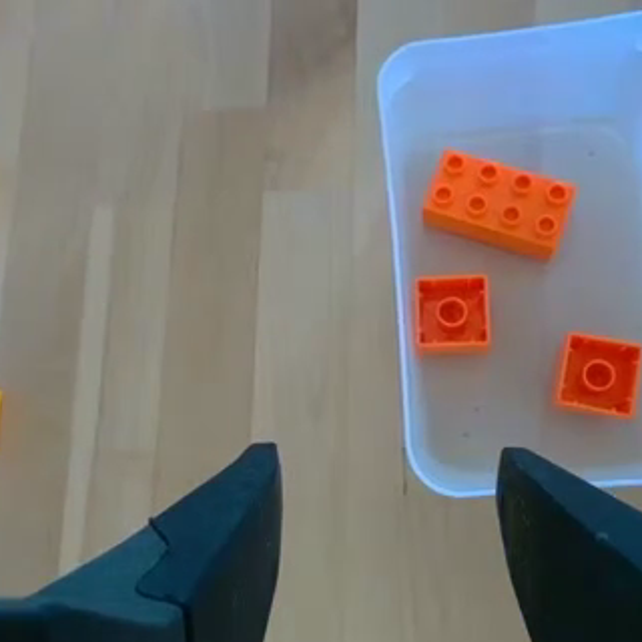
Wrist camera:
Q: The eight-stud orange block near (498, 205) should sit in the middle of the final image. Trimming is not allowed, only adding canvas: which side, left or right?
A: Right
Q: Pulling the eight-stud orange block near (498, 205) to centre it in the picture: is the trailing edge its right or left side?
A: Right
